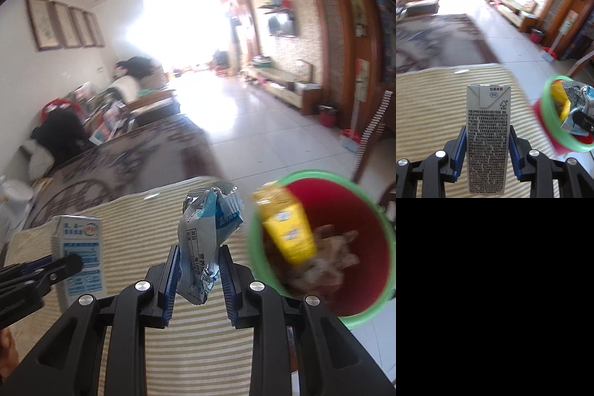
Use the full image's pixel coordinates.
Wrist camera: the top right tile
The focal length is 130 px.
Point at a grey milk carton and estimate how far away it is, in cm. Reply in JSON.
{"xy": [488, 131], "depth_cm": 9.5}
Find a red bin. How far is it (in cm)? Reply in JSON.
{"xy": [556, 116], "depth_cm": 26.1}
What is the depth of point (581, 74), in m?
2.11
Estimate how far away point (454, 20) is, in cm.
50.3
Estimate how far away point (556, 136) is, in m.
0.26
